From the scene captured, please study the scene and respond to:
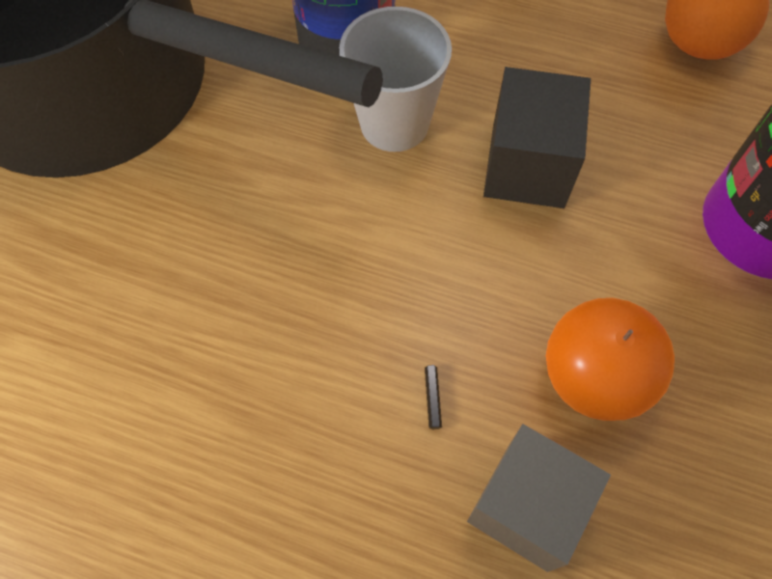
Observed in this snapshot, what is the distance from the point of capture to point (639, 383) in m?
0.396

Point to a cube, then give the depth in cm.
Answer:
[539, 499], 37.7 cm

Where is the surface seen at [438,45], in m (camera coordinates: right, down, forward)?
(0.035, -0.163, 0.489)

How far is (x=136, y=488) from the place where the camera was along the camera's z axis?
432mm

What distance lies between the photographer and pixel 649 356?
398 millimetres

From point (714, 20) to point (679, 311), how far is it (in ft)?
0.697

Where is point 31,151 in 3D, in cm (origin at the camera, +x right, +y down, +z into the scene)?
(-23.9, -9.3, 49.4)

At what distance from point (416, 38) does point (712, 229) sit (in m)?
0.239

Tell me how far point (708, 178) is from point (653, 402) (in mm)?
198

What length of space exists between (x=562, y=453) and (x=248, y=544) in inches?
7.25

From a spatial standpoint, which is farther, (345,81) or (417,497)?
(417,497)

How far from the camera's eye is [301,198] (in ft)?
1.694

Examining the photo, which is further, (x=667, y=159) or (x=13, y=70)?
(x=667, y=159)

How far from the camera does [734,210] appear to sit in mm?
465

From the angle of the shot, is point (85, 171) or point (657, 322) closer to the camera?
point (657, 322)

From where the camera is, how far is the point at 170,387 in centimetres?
45.8

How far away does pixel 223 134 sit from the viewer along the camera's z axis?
540 mm

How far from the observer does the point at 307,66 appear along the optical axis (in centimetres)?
39.0
